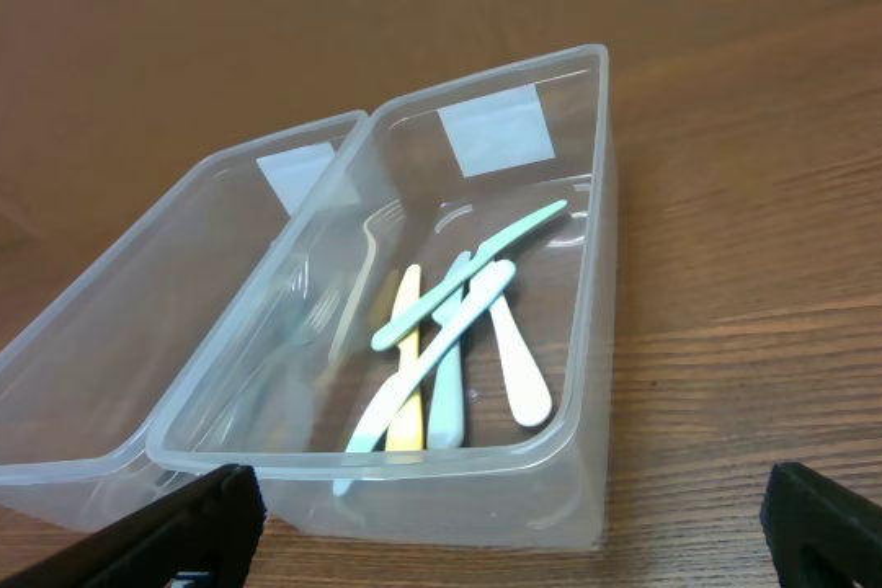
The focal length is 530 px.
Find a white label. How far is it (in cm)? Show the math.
Position in the image: (495, 124)
Edges: (451, 144), (545, 120)
Apparent size = sqrt((545 - 451)**2 + (144 - 120)**2) = 97 px
True size ~ 7.9 cm
Depth = focal length * true size / apparent size = 530 * 7.9 / 97 = 43.2 cm
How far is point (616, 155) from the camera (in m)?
0.444
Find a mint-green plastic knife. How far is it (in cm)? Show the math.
Position in the image: (400, 325)
Edges: (373, 346), (546, 206)
Apparent size = sqrt((546 - 373)**2 + (346 - 206)**2) = 223 px
True size ~ 15.8 cm
Depth = focal length * true size / apparent size = 530 * 15.8 / 223 = 37.6 cm
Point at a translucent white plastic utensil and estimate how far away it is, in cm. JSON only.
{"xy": [531, 402], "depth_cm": 28.0}
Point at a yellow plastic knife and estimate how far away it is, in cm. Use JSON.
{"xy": [407, 423], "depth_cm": 29.7}
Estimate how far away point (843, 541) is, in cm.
7.3
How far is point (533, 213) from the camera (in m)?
0.393
